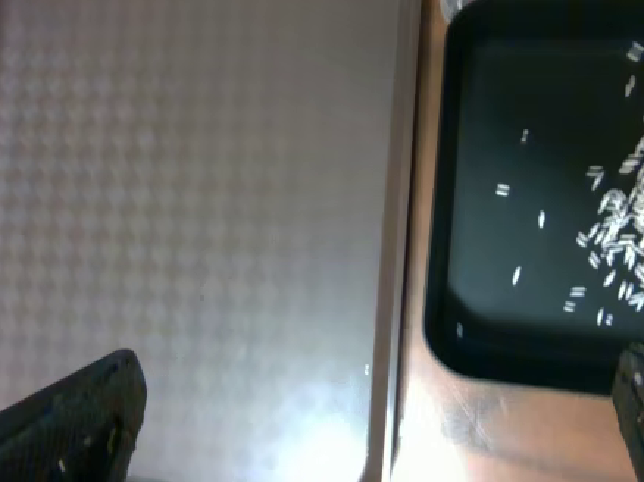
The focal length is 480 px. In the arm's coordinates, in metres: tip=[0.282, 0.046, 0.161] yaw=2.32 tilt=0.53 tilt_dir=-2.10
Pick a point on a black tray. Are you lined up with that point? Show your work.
Black tray: at (538, 65)
Going straight down, the gripper lands at: (418, 308)
Offset right in the picture ~ 0.065 m
Offset up in the picture ~ 0.131 m
Picture right, in the arm's axes = (cos(yaw), sin(yaw)) = (cos(2.32), sin(2.32)) = (-0.681, 0.732)
Picture up, in the arm's axes = (-sin(yaw), cos(yaw)) = (-0.732, -0.681)
Move = offset right * picture right + offset up * picture up = 0.065 * (-0.681, 0.732) + 0.131 * (-0.732, -0.681) = (-0.140, -0.042) m
New position = tip + move = (0.282, 0.046) + (-0.140, -0.042) = (0.142, 0.004) m
Distance to move = sqrt((-0.140)**2 + (-0.042)**2) = 0.146 m
Lined up (within 0.02 m)? 0.146 >= 0.02, so no
